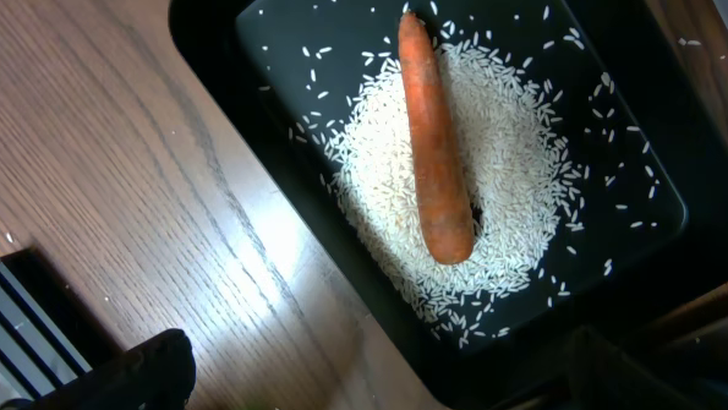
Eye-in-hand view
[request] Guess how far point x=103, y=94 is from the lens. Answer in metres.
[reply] Approx. 0.249 m.
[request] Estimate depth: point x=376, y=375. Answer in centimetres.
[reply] Approx. 26.4 cm.
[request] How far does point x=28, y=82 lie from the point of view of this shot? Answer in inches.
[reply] Approx. 10.0 in.
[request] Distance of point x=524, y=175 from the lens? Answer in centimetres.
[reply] Approx. 22.4 cm.
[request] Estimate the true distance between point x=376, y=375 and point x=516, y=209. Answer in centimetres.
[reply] Approx. 14.2 cm.
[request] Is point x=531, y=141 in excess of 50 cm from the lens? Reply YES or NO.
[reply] NO.
